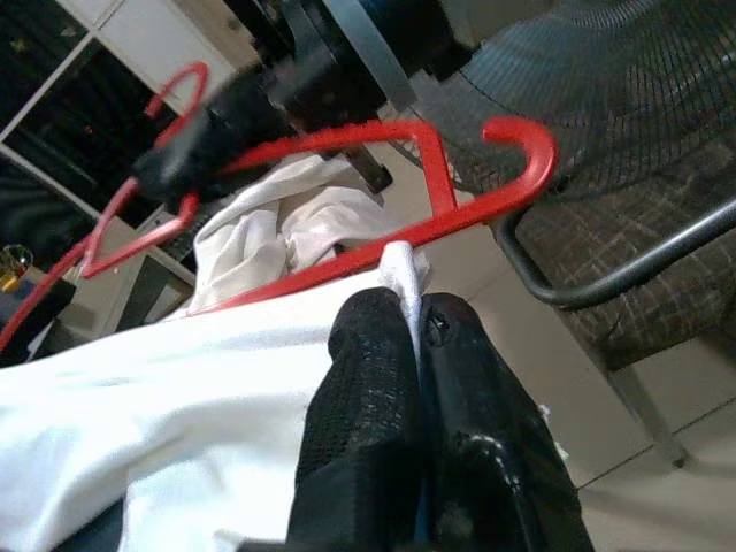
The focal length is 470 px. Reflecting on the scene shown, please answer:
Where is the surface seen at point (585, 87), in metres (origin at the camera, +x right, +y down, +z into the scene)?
(0.201, -0.174, 0.415)

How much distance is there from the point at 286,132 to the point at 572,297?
1.452 ft

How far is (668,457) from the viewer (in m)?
0.722

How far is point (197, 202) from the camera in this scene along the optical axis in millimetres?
199

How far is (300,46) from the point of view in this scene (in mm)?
159

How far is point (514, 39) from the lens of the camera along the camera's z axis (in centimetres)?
39.8

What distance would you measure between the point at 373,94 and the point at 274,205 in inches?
10.71

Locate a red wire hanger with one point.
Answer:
(461, 213)

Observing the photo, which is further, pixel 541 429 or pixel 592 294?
pixel 592 294

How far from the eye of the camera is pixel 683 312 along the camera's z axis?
0.495 metres

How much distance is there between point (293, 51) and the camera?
0.552 feet

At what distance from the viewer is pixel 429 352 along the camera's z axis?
0.076m

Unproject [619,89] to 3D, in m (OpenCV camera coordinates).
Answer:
(0.233, -0.174, 0.417)

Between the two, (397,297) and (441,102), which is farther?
(441,102)

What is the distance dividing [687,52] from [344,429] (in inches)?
19.33

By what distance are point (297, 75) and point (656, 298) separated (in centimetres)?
48.5

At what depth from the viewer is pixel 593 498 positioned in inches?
30.63

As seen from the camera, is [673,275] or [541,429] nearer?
[541,429]
